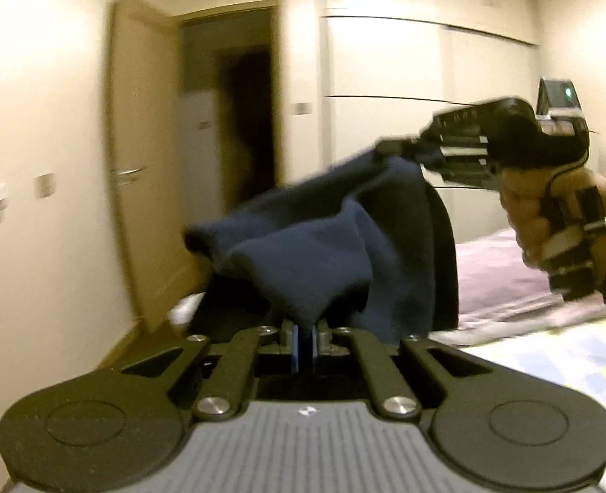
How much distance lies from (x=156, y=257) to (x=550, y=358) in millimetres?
1990

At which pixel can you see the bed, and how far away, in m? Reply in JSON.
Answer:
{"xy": [569, 348], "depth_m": 0.758}

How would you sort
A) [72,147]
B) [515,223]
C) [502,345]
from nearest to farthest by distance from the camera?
[515,223] → [502,345] → [72,147]

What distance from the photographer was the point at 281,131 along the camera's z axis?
2.06m

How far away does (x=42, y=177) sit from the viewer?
914 mm

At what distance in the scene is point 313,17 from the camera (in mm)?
1800

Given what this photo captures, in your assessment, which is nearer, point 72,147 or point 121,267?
point 72,147

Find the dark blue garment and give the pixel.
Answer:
(313, 237)

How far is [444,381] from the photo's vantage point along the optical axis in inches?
2.62

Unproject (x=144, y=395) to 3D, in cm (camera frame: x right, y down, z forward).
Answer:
(-3.7, 3.4, 6.1)

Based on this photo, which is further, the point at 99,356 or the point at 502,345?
the point at 99,356

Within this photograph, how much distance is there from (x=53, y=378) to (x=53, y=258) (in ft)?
1.73

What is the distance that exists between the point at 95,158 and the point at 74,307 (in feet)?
2.28

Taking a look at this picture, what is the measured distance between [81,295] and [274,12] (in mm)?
2128

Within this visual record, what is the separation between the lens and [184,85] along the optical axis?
2085 millimetres

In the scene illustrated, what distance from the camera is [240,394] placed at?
6.6cm

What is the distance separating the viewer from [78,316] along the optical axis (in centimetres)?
116.8

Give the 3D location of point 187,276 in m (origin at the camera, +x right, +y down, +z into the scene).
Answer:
(-0.827, 0.212, 2.170)

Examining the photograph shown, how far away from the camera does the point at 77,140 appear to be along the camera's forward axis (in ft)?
3.59
